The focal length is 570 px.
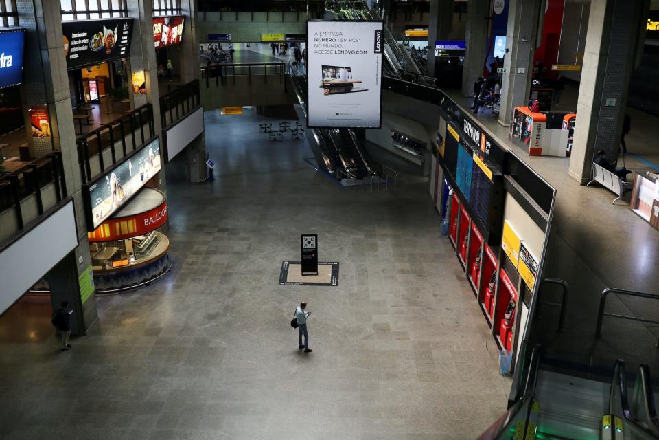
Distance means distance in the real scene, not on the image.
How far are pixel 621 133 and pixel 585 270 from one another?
5.98 meters

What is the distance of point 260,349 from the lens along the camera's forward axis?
43.5ft

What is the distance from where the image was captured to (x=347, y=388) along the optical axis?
11.8 m

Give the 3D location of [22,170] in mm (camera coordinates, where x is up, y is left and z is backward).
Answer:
(960, 5927, -11086)

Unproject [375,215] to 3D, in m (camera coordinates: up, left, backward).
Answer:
(0.17, -1.77, -22.30)

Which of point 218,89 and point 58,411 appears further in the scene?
point 218,89

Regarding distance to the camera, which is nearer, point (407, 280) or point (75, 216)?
point (75, 216)

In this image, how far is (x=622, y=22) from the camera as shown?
12.0 m

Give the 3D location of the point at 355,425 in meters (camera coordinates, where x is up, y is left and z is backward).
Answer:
(-3.81, -0.49, -10.70)

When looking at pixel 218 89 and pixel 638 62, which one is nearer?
pixel 638 62

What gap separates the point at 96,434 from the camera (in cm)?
1032

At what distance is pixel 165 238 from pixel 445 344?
31.2ft

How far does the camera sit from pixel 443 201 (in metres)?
21.3

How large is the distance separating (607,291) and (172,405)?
817 cm

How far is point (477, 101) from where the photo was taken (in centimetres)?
2028

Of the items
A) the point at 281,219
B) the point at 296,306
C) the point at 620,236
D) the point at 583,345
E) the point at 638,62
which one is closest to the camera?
the point at 583,345

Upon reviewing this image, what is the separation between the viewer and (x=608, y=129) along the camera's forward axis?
12.9 m

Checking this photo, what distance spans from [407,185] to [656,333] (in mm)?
19085

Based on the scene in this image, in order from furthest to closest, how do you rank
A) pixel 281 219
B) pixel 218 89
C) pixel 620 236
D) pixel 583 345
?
pixel 218 89
pixel 281 219
pixel 620 236
pixel 583 345

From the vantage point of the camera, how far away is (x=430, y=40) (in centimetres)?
2848

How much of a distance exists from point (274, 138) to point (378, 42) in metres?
16.7

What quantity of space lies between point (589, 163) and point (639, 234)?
3066 millimetres

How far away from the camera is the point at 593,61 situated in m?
12.6
